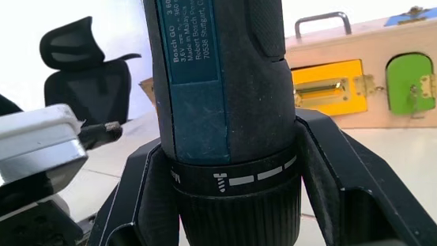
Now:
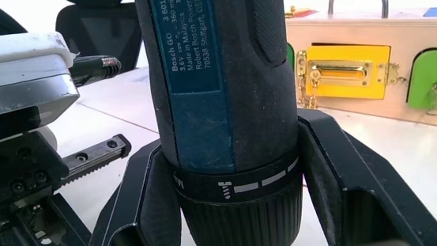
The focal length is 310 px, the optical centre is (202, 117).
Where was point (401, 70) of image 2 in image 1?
[377, 80]
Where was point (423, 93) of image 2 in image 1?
[403, 98]
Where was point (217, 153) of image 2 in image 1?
moved
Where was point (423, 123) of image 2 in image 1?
[411, 127]
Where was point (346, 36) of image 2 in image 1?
[317, 57]
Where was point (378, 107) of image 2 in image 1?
[365, 119]
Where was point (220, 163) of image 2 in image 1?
moved
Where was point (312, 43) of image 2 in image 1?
hidden
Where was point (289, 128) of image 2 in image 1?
on the gripper
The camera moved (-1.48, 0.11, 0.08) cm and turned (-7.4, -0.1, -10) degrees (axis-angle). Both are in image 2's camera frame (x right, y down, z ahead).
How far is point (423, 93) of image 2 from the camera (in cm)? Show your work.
Match in image 1: (403, 98)
Lens distortion: small
Without the rotation = (403, 98) rotated by (7.4, 0.1, 10) degrees = (409, 93)
Disparity in x = 409 - 423 = -14 px
Pixels from centre = 409 - 202 = 207 px
Depth = (focal length × move right - pixels from centre × move ahead) / disparity = (310 × (-1.48) - 207 × 0.08) / (-14) = (-458.8 - 16.56) / (-14) = -475.36 / (-14) = 34.0 cm
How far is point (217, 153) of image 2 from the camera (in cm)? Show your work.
Match in image 1: it moved, so can't triangulate
Estimated depth ≈ 7.2 cm
